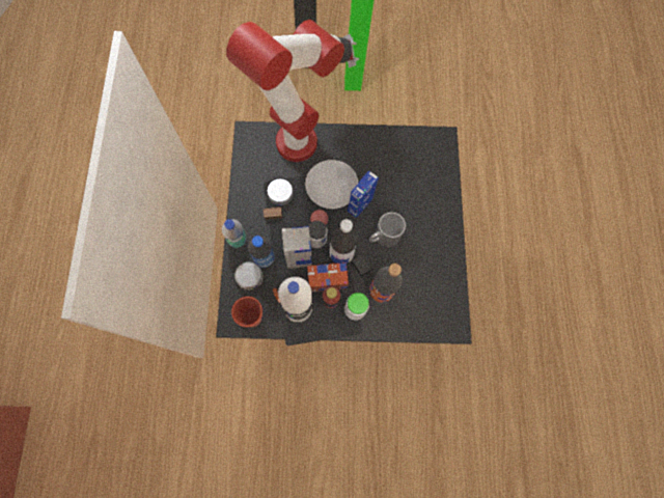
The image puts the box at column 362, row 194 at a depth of 4.7 ft.
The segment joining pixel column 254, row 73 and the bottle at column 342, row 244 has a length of 1.7 ft.
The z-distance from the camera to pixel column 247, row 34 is 3.5 ft.
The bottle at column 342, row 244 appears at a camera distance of 4.4 ft.
